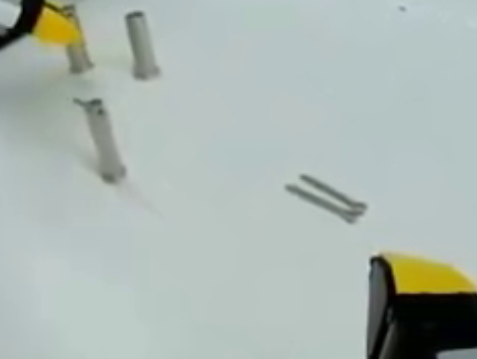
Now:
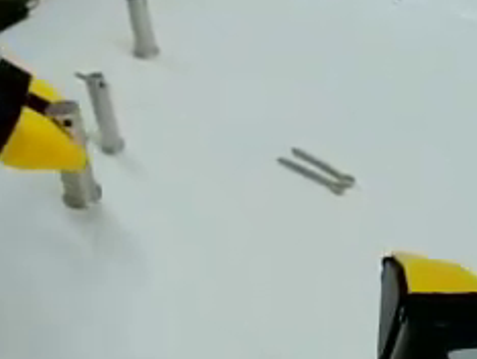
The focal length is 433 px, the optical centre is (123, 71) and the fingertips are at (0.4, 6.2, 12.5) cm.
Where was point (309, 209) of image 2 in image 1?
[319, 238]
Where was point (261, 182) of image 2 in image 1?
[268, 209]
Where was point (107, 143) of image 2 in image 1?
[107, 170]
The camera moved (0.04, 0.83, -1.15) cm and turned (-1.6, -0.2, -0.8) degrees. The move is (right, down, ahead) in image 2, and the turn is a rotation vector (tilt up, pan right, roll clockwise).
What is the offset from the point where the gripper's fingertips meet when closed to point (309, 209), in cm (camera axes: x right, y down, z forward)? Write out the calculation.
Same point in image 1: (319, 238)
Lens distortion: too large to triangulate
Depth by eye ≈ 23.3 cm
Right of the camera ≈ 11.1 cm
Down from the camera ≈ 8.2 cm
From the fingertips = (right, down, depth) − fingertips = (11.1, 8.2, 23.3) − (0.4, 6.2, 12.5) = (10.7, 2.0, 10.8) cm
If I closed now, would that point be between the fingertips? no
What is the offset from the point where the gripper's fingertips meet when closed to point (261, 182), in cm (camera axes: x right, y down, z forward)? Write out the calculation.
Same point in image 1: (268, 209)
Lens distortion: too large to triangulate
Depth by eye ≈ 26.2 cm
Right of the camera ≈ 8.9 cm
Down from the camera ≈ 7.1 cm
From the fingertips = (right, down, depth) − fingertips = (8.9, 7.1, 26.2) − (0.4, 6.2, 12.5) = (8.5, 0.9, 13.7) cm
If I closed now, would that point be between the fingertips? no
